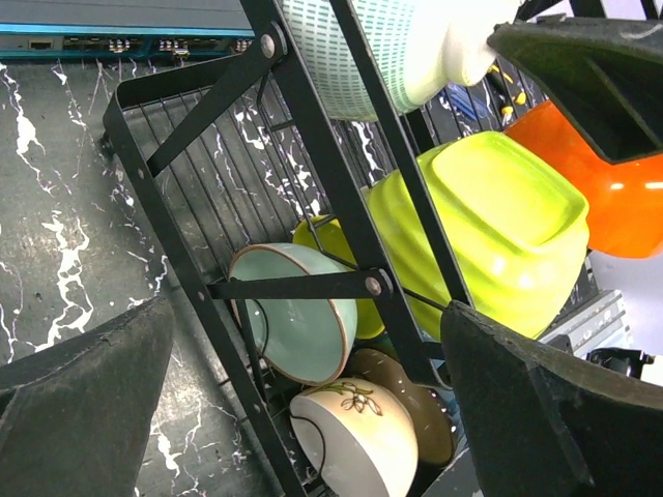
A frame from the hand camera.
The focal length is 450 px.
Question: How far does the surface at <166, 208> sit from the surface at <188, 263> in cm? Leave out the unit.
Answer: 4.1

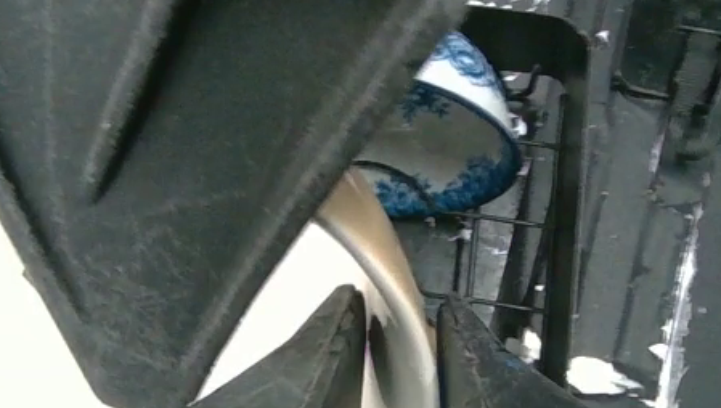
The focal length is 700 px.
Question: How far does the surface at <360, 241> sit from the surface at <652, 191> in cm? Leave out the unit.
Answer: 23.6

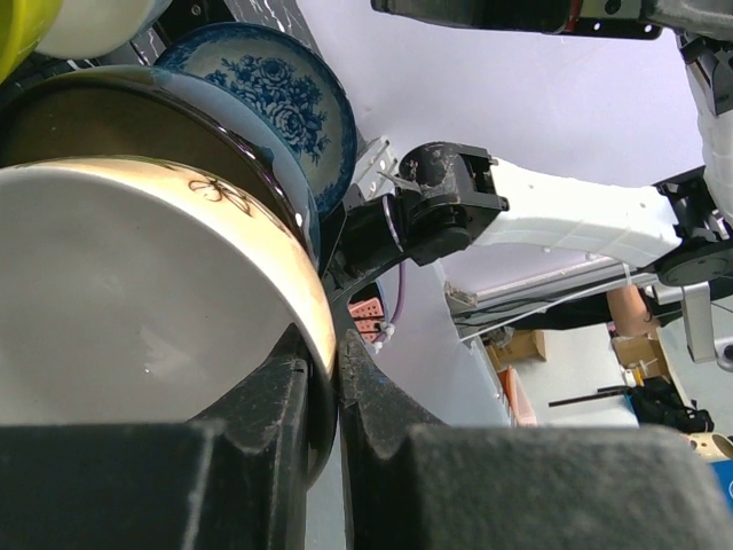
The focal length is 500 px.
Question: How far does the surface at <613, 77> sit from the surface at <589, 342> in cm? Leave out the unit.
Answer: 304.1

